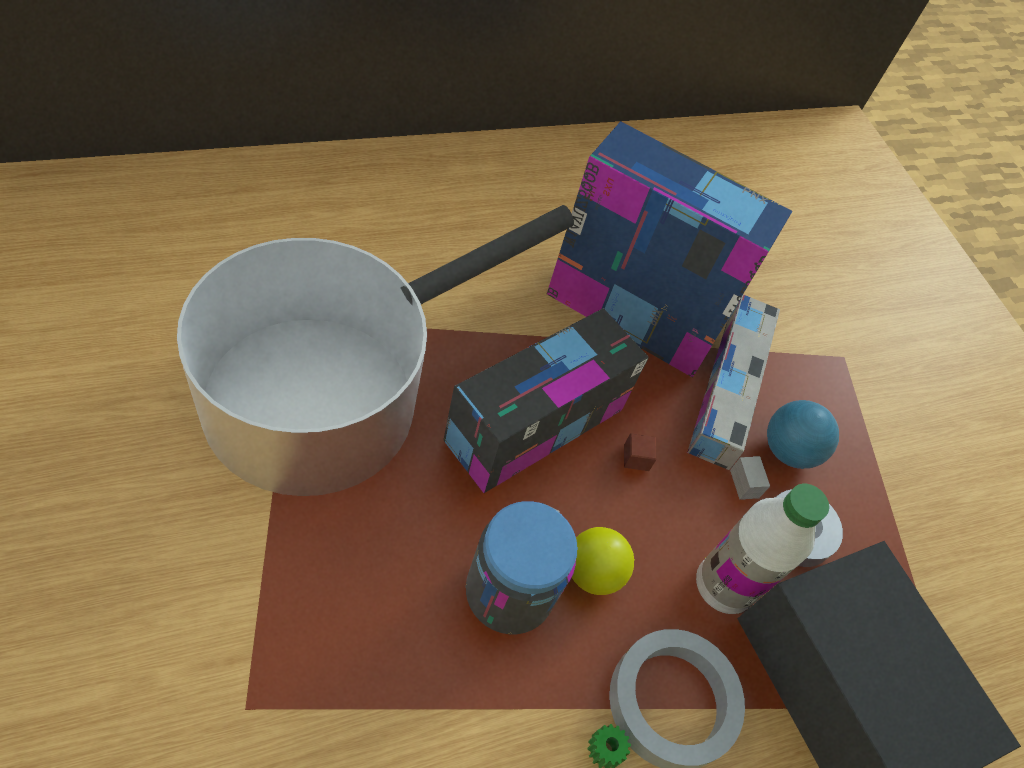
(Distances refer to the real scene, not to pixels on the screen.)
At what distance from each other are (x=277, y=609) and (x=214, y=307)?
26.7cm

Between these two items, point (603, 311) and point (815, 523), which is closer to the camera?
point (815, 523)

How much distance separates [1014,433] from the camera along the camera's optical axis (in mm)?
926

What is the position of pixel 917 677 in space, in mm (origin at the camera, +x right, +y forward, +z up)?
(310, 658, -225)

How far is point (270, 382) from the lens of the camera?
80.3 cm

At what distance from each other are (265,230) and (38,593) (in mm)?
419

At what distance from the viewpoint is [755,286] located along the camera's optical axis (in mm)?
984

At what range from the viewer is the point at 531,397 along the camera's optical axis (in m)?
0.73

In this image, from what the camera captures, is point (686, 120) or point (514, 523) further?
point (686, 120)

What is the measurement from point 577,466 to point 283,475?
0.27 meters

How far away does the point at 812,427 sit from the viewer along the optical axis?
0.80m

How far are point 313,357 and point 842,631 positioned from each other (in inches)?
20.57

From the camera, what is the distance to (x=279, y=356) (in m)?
0.82

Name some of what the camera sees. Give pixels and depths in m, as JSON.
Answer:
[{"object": "pot", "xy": [317, 355], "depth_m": 0.828}, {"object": "box", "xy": [662, 245], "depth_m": 0.792}]

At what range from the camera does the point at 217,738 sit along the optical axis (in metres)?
0.63

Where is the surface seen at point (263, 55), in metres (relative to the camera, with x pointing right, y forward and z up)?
(-0.256, 0.884, 0.338)

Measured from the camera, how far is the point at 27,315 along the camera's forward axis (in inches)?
31.68

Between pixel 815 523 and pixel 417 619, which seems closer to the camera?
pixel 815 523
